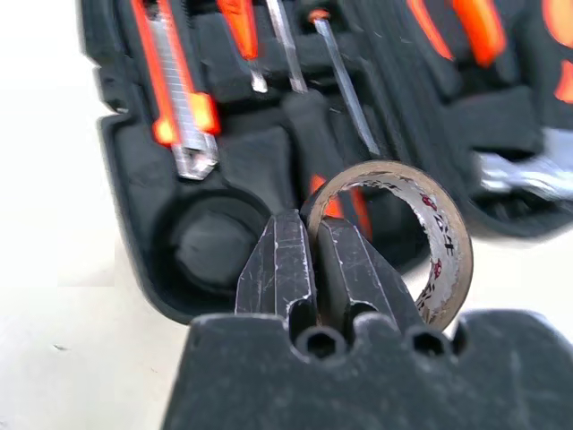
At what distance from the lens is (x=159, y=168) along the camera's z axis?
161 mm

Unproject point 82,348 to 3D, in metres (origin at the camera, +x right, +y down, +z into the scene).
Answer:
(-0.086, 0.059, 0.152)

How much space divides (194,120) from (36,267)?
99 millimetres

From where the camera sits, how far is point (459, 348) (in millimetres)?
48

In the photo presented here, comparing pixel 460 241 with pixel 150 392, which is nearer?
pixel 460 241

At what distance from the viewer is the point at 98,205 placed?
16.6 cm

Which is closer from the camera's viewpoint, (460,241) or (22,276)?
(460,241)

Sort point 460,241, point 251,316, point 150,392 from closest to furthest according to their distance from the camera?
point 251,316 → point 460,241 → point 150,392

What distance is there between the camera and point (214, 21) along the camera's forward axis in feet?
0.599

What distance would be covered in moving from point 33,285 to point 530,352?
184 mm

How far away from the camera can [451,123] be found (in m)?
0.176

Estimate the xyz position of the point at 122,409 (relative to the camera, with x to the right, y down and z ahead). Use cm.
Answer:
(-6.7, 8.3, 14.6)

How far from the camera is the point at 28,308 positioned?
0.509 feet

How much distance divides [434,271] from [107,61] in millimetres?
174

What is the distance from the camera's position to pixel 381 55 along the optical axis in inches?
7.07

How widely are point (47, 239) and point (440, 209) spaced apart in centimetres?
16.7

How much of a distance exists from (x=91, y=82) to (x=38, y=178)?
5.6 centimetres

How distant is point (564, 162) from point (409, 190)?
0.124m

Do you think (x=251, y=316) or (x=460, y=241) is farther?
(x=460, y=241)

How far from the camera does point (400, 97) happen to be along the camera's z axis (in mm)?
176

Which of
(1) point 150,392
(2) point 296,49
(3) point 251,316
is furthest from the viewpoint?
(2) point 296,49

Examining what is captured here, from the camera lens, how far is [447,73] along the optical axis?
18.4cm

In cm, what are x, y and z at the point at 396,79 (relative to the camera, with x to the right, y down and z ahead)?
(5.8, -6.8, 17.8)
